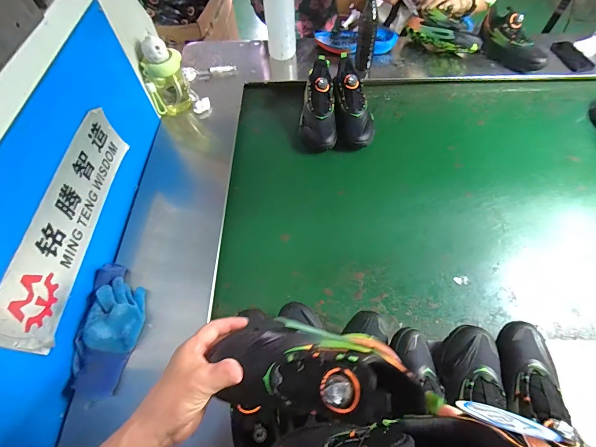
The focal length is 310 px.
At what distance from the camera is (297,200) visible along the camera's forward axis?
2.687 ft

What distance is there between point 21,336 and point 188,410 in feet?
1.209

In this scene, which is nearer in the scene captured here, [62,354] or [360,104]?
[62,354]

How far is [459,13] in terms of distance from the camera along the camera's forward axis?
3.612 feet

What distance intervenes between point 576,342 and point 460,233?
312mm

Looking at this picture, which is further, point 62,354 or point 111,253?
point 111,253

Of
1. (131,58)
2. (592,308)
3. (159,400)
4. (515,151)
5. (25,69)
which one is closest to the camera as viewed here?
(159,400)

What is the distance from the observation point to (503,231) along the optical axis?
77.6 centimetres

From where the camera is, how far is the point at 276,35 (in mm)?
1009

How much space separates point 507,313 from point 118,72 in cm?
105.0

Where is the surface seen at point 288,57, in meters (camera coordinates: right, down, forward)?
(-0.034, -0.577, 1.088)

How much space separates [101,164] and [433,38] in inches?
42.14

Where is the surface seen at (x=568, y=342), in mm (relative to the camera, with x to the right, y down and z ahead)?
(574, 253, 661)

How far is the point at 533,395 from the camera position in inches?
19.27

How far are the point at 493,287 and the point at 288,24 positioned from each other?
0.955 meters

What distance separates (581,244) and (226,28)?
6.784 feet

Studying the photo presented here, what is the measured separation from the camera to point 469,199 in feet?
2.767

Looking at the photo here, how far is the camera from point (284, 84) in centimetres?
105.2

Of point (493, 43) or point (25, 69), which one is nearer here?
point (25, 69)

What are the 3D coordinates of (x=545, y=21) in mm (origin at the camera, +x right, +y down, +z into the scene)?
(1238, -1007, 1555)

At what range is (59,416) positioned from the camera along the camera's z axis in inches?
21.95

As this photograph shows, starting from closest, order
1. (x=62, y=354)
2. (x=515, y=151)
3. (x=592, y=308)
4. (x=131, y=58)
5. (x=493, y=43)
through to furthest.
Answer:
(x=62, y=354)
(x=592, y=308)
(x=131, y=58)
(x=515, y=151)
(x=493, y=43)

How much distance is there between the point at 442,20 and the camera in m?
1.009
